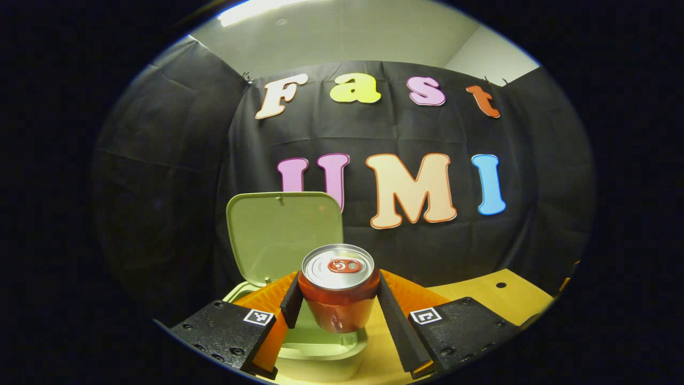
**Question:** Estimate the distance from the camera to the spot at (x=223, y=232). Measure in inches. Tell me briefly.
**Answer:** Roughly 26 inches from the viewpoint.

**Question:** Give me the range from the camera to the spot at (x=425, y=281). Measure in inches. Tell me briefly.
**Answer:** Close to 23 inches.

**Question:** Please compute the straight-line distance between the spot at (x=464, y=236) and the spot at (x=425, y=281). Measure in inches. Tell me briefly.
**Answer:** Looks like 11 inches.

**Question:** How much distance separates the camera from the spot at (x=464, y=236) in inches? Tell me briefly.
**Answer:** Approximately 21 inches.

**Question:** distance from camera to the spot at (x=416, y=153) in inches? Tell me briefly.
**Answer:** Depth: 23 inches.

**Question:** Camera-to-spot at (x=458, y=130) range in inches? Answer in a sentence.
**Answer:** The depth is 22 inches.

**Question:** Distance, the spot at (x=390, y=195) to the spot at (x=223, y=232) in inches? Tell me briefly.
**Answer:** Around 31 inches.

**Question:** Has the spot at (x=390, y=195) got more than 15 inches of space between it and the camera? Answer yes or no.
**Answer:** yes

